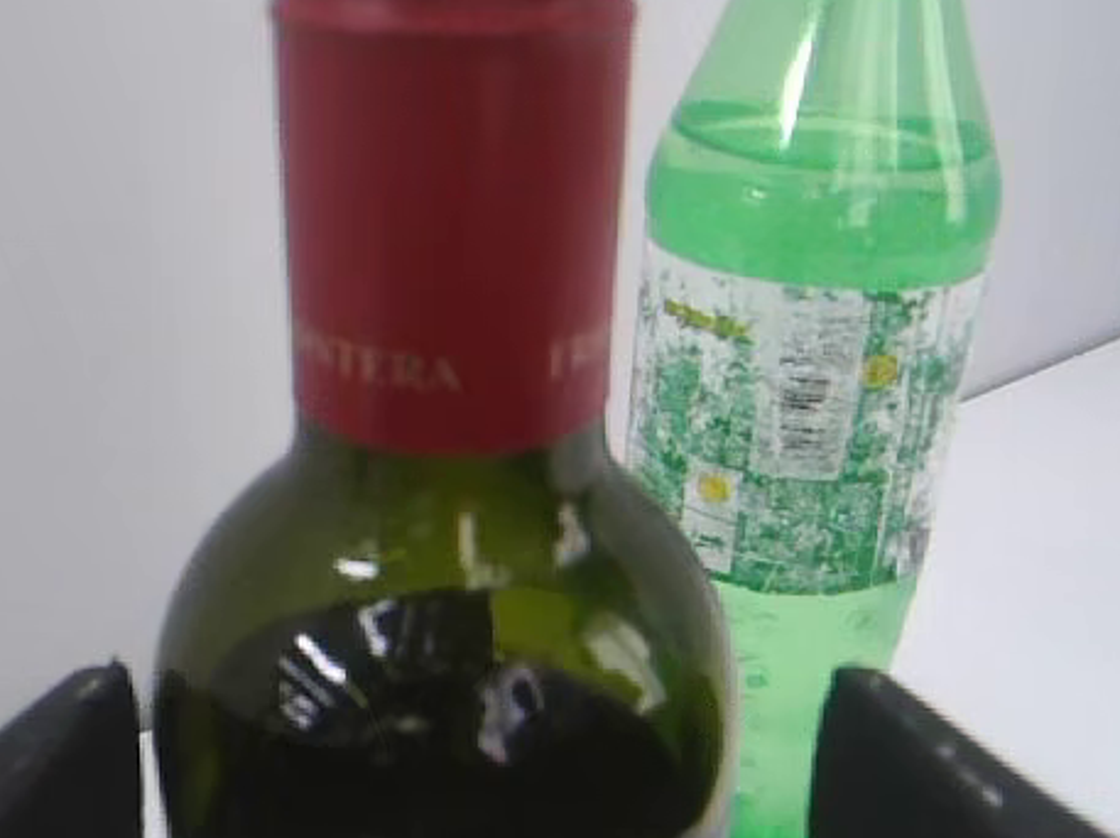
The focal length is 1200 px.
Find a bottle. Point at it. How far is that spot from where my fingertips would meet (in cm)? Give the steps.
Where the fingertips would meet: at (475, 763), depth: about 12.0 cm
Bottle: at (824, 180), depth: about 19.5 cm
Ahead = object depth - fingertip depth = 19.5 - 12.0 = 7.5 cm
Right of the fingertips: about 5.8 cm
Down from the fingertips: about -7.4 cm
Distance = sqrt(ahead^2 + right^2 + down^2) = sqrt(7.5^2 + 5.8^2 + (-7.4)^2) = 12.0 cm
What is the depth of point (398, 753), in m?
0.094
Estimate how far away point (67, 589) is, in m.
0.312
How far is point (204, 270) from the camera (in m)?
0.302
